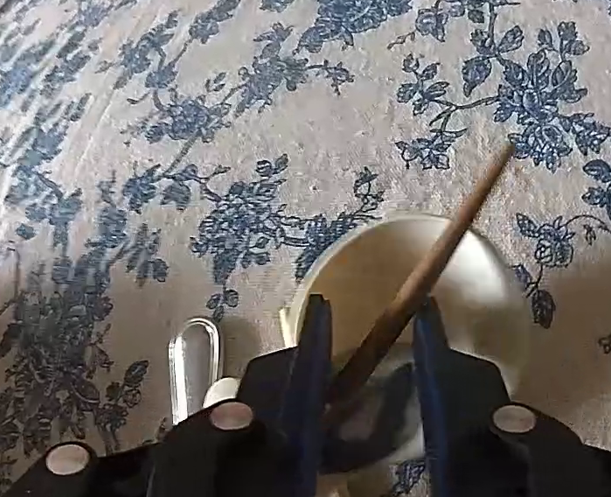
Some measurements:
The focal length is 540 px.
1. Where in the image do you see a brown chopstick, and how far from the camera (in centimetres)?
(446, 240), 12.3cm
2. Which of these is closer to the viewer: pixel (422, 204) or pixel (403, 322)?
pixel (403, 322)
